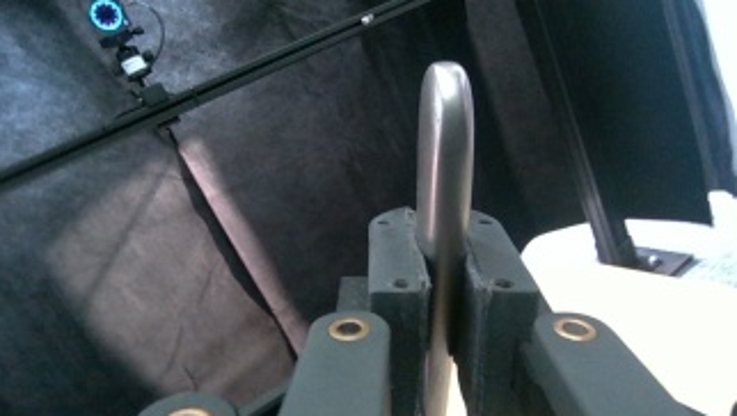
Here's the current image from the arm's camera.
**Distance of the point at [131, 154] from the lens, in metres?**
1.142 m

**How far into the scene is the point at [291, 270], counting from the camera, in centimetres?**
130.6 cm

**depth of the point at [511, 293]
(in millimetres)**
76 mm

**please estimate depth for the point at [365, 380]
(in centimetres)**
6.0 cm

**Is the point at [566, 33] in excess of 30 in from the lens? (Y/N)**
Y

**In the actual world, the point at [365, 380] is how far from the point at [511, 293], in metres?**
0.029 m

